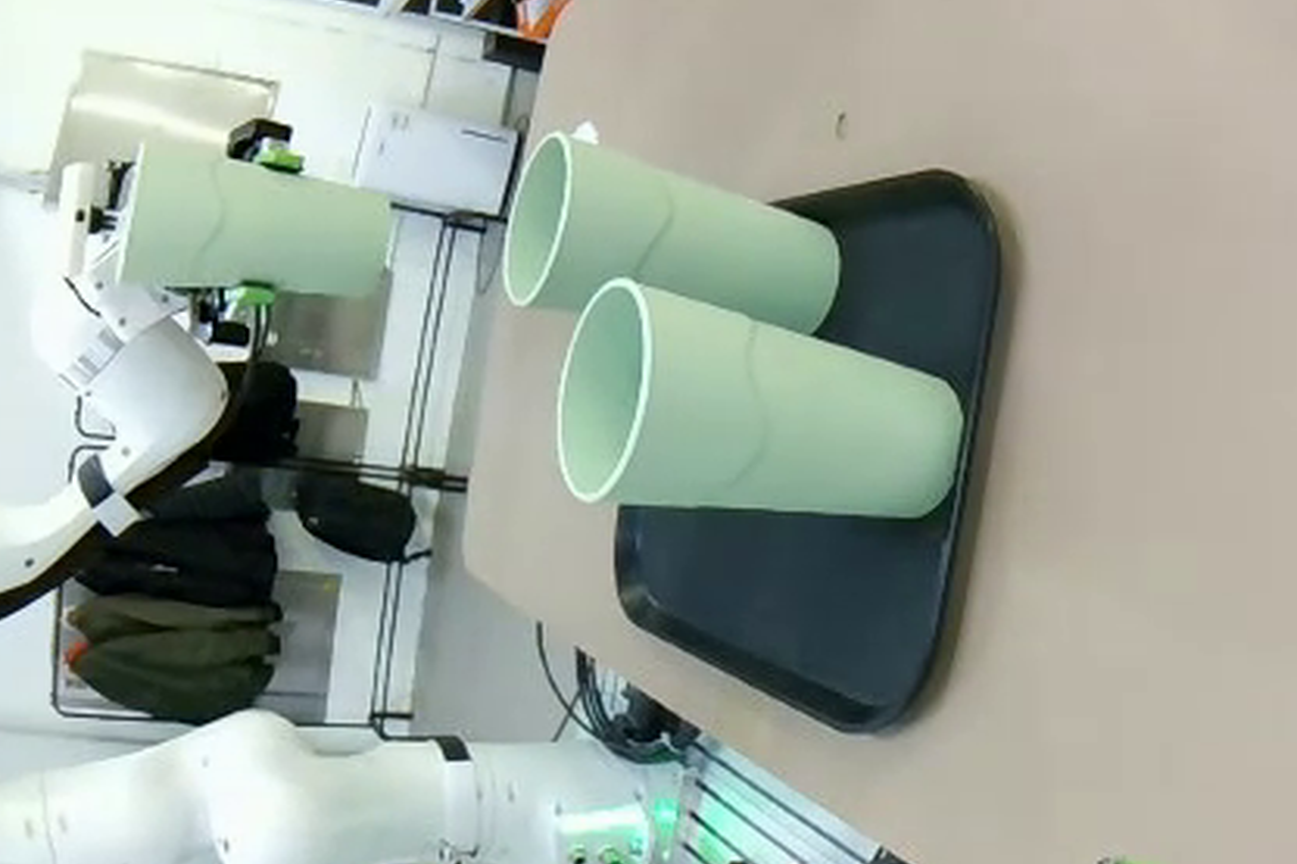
<question>Please give distance of the cup @ x=696, y=403 from the tray @ x=821, y=612. Use cm.</question>
<answer>19.0 cm</answer>
<question>Ignore everything else; how wide is the cup @ x=696, y=403? Use cm.</question>
<answer>7.1 cm</answer>
<question>For this image, determine the depth of the tray. Use cm.</question>
<answer>56.7 cm</answer>
<question>Check the length of the cup @ x=696, y=403. Use cm.</question>
<answer>17.1 cm</answer>
<question>The cup @ x=696, y=403 — depth? Use cm.</question>
<answer>40.4 cm</answer>
